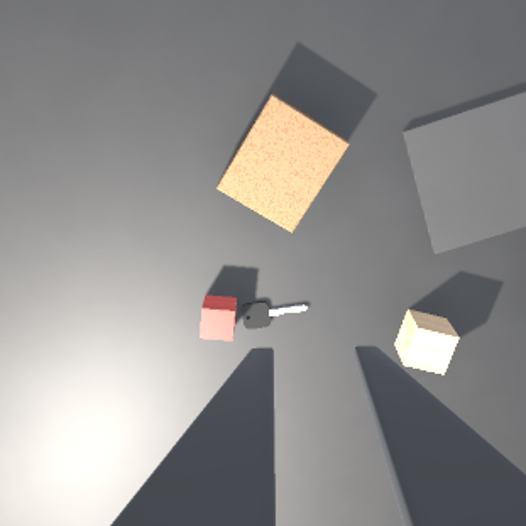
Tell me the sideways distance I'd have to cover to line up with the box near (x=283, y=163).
left 0.1 cm
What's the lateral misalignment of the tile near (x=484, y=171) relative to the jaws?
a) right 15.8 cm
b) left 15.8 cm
a
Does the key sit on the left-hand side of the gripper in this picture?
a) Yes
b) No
a
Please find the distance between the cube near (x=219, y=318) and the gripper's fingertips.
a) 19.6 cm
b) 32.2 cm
b
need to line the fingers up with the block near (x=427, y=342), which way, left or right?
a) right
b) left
a
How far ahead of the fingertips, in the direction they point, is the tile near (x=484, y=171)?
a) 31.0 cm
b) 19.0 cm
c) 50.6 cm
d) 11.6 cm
a
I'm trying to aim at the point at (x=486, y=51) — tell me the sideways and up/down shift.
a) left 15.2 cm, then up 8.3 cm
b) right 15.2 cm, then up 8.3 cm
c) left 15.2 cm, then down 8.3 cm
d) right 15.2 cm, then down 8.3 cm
b
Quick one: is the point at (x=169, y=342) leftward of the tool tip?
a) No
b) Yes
b
